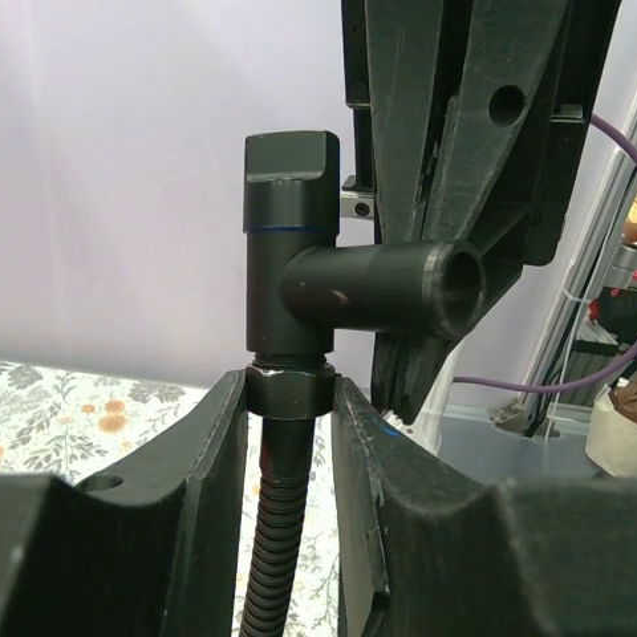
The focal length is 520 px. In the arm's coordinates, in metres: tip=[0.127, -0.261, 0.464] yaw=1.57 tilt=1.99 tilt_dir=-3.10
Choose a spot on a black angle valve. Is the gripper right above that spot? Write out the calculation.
Black angle valve: at (303, 252)
Going straight down, the gripper lands at: (290, 386)
Error right in the picture: about 0.000 m
Error up in the picture: about -0.002 m
Picture right, in the arm's axes = (cos(yaw), sin(yaw)) = (cos(1.57), sin(1.57)) = (0.001, 1.000)
Picture up, in the arm's axes = (-sin(yaw), cos(yaw)) = (-1.000, 0.001)
Move = error right * picture right + error up * picture up = 0.000 * (0.001, 1.000) + (-0.002) * (-1.000, 0.001) = (0.002, 0.000) m
Target = tip + move = (0.127, -0.261) + (0.002, 0.000) = (0.129, -0.261) m
Distance to move = sqrt(0.002^2 + 0.000^2) = 0.002 m
Lined up (within 0.02 m)? 0.002 < 0.02, so yes
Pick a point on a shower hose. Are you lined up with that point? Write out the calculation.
Shower hose: at (271, 544)
Going straight down, the gripper lands at: (290, 386)
Error right in the picture: about -0.002 m
Error up in the picture: about -0.025 m
Picture right, in the arm's axes = (cos(yaw), sin(yaw)) = (cos(1.57), sin(1.57)) = (0.001, 1.000)
Picture up, in the arm's axes = (-sin(yaw), cos(yaw)) = (-1.000, 0.001)
Move = error right * picture right + error up * picture up = -0.002 * (0.001, 1.000) + (-0.025) * (-1.000, 0.001) = (0.025, -0.002) m
Target = tip + move = (0.127, -0.261) + (0.025, -0.002) = (0.152, -0.263) m
Distance to move = sqrt(0.025^2 + (-0.002)^2) = 0.025 m
Lined up (within 0.02 m)? 0.025 >= 0.02, so no
